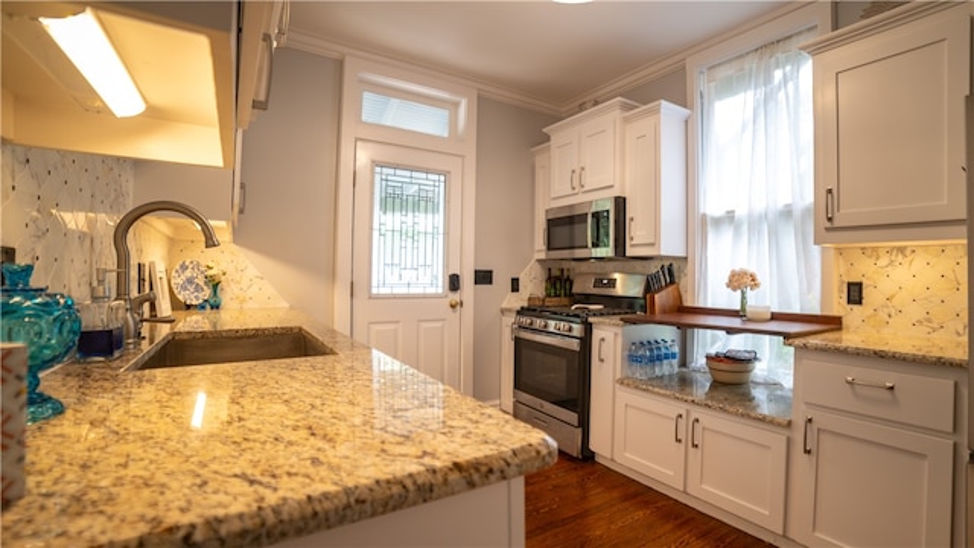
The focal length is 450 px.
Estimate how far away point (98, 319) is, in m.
0.985
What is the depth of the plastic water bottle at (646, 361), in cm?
261.1
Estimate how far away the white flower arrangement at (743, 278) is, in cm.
241.6
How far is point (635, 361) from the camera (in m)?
2.590
